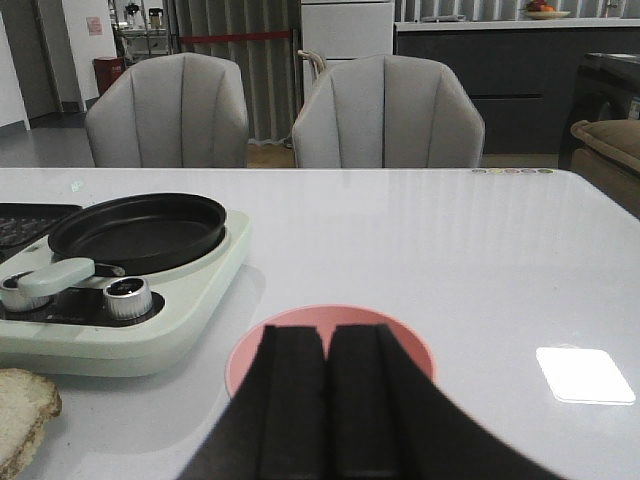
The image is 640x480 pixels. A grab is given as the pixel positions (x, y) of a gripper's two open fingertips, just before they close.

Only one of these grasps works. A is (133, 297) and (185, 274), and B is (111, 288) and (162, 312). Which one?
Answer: B

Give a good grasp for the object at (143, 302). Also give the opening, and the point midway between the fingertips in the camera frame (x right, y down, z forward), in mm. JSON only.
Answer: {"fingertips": [[90, 311], [165, 294]], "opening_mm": 55, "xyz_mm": [-151, 57, 382]}

